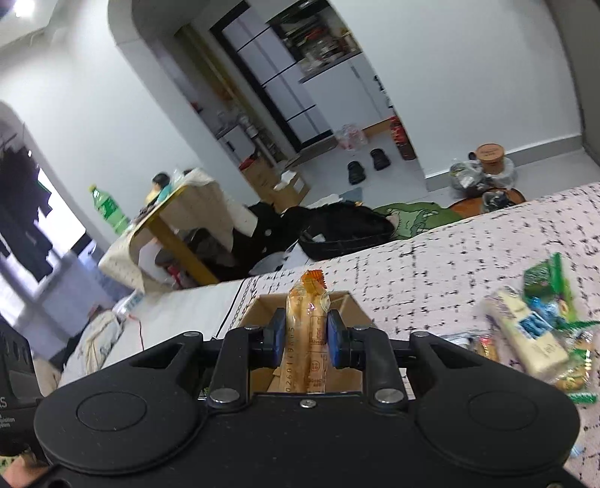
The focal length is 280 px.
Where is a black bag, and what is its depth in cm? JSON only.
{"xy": [348, 228], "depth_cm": 114.6}
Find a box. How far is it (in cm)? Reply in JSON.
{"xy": [292, 189], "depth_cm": 200.1}
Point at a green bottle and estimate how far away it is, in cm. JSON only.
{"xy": [107, 207], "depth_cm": 85.8}
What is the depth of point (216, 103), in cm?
281.3
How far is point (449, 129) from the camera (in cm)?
107.1
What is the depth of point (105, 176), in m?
1.363
